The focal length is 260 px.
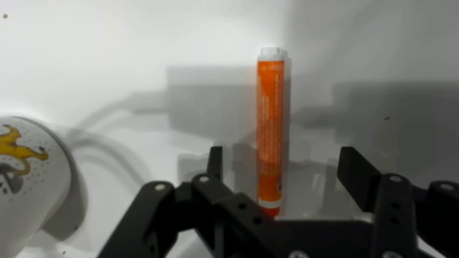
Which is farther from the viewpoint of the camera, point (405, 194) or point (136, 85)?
point (136, 85)

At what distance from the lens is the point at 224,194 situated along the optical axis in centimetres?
10.6

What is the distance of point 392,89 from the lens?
170 millimetres

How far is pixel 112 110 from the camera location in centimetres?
17.4

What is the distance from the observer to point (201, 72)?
16.6 cm

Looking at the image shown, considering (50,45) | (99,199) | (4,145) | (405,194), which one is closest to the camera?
(405,194)

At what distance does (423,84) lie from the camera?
0.170 metres

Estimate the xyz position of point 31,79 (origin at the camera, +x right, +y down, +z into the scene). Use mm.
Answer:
(-128, -33, 168)

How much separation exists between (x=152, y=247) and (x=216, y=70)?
0.367ft

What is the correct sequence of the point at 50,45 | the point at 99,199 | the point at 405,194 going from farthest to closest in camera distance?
1. the point at 99,199
2. the point at 50,45
3. the point at 405,194

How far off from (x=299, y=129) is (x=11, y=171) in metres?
0.165

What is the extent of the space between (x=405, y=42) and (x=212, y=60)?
11.9 cm

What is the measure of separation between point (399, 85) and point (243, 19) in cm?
10.9

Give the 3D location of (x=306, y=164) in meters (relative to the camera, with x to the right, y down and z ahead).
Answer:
(0.053, 0.025, 0.186)

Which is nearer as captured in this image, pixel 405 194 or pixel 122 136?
pixel 405 194

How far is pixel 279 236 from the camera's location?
7.6cm

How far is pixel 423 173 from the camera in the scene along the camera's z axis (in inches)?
7.40

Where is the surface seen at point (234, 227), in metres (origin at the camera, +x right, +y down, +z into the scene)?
(0.001, 0.032, 0.087)

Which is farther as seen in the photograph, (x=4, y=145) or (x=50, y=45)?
(x=50, y=45)

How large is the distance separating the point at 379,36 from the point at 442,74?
0.162 ft

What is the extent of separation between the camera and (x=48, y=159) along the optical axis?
0.160m

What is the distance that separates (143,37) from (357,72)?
0.135 m

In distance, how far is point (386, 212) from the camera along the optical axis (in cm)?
9.0
